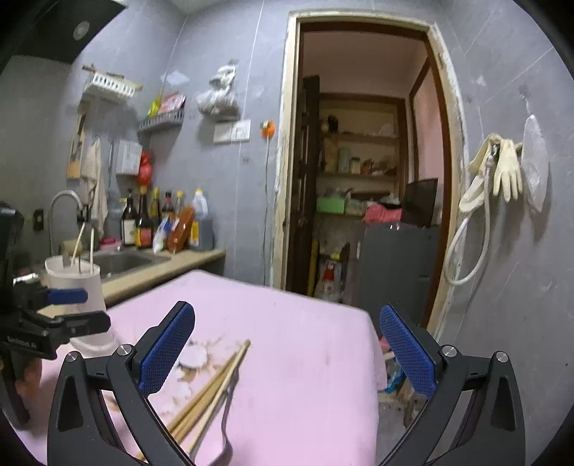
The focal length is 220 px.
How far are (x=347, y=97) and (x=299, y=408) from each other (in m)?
2.31

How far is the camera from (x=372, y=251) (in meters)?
1.12

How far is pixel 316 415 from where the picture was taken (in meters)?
0.18

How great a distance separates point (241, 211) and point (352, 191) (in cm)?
135.5

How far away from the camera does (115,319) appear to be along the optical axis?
304 millimetres

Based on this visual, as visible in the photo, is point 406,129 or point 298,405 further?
point 406,129

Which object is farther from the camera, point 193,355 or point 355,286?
point 355,286

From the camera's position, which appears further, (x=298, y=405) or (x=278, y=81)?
(x=278, y=81)

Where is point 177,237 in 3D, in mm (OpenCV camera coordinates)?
(-427, -6, 807)

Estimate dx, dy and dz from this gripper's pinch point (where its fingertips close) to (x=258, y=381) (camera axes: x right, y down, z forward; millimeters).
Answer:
(-35, 145, 109)

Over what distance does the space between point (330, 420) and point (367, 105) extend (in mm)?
2359

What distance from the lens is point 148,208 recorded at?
858 millimetres

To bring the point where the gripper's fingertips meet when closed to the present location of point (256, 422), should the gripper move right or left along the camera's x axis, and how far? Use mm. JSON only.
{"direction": "left", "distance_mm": 31}

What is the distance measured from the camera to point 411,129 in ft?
5.22

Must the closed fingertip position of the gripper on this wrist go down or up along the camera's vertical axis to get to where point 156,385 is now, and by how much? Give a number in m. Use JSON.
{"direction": "down", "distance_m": 0.018}

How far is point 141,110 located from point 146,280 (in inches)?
37.36

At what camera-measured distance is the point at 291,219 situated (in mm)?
924

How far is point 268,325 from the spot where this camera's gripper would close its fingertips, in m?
0.27

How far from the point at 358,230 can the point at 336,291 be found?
0.66m

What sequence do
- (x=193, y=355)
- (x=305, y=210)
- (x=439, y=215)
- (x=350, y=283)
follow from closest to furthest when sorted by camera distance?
(x=193, y=355) → (x=439, y=215) → (x=350, y=283) → (x=305, y=210)

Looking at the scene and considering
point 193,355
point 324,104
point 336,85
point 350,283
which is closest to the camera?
point 193,355

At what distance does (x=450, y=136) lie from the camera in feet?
2.11

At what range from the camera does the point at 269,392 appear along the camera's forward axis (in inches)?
8.64

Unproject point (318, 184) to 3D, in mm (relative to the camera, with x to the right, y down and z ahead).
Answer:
(317, -522, 2055)

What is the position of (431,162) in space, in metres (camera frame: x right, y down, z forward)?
(1.031, -0.538, 1.236)

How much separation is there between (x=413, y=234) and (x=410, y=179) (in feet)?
3.00

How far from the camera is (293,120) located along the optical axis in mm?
802
